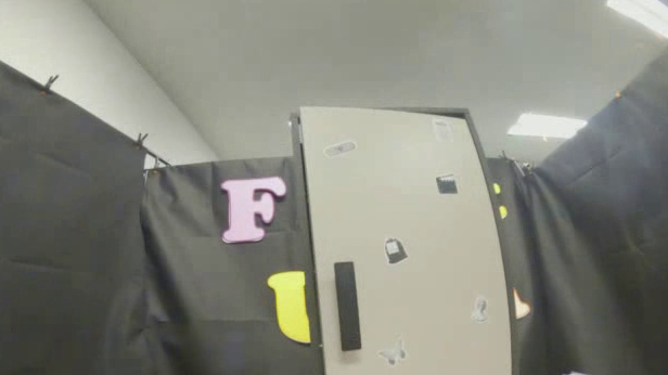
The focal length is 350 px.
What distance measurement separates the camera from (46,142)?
2.859 feet

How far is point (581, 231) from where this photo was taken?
1.17 m

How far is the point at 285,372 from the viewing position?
1.05 meters

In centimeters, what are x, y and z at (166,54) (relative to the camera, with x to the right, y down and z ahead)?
(-115.7, -119.3, 218.6)

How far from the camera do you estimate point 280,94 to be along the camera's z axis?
2922mm

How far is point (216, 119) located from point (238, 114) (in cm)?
23.2

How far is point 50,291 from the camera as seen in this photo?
71.8 centimetres

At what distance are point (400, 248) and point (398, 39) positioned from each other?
88.54 inches

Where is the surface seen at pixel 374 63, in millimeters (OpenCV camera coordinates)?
(334, -1134, 2588)

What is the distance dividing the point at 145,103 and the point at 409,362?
248.7 cm

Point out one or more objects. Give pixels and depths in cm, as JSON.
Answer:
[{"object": "cabinet", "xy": [405, 295], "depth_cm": 53.7}]

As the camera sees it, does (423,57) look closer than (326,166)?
No

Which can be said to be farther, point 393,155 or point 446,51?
point 446,51

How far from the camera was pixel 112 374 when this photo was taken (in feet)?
2.60

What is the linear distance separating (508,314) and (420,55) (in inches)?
95.61

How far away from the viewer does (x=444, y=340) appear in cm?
51.7

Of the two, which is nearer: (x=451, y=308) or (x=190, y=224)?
(x=451, y=308)

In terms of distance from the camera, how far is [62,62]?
4.188 feet
